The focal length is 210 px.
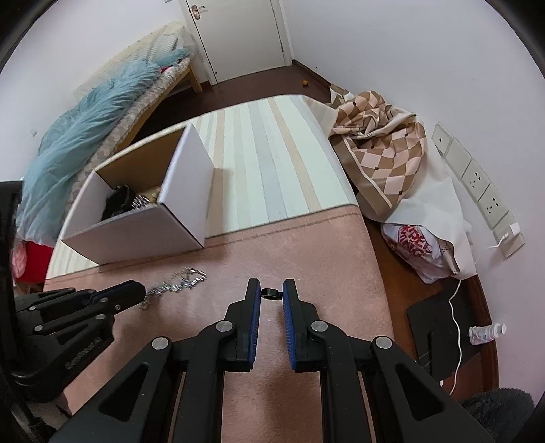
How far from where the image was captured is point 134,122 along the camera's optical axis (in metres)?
0.682

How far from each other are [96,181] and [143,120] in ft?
2.908

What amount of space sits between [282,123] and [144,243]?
248 mm

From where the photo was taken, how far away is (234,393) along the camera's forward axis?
0.396 ft

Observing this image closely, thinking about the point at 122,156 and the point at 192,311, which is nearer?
the point at 192,311

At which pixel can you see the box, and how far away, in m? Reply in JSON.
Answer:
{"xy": [136, 228], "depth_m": 0.154}

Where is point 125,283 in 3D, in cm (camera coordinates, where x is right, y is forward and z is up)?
(-12.6, 14.7, -4.4)

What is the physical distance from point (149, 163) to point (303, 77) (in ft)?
6.173

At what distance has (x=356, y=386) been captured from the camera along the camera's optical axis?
47 mm

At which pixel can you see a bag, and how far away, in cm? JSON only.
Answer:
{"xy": [419, 245], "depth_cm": 41.3}

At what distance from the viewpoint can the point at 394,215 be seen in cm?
51.8

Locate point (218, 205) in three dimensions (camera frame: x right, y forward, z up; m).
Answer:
(-0.056, 0.219, 0.028)

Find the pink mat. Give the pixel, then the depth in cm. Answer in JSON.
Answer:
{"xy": [307, 245], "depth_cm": 17.4}

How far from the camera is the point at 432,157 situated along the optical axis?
476 millimetres

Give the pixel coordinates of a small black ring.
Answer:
(271,293)

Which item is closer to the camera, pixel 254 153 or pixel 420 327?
pixel 254 153

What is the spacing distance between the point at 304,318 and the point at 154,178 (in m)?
0.265

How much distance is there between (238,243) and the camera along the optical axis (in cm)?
18.8

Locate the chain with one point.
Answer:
(177, 283)

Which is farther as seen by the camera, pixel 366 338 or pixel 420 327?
pixel 420 327

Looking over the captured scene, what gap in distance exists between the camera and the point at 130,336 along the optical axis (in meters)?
0.156

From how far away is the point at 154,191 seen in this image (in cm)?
25.6

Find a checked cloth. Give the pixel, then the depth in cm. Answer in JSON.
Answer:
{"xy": [382, 153], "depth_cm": 55.1}
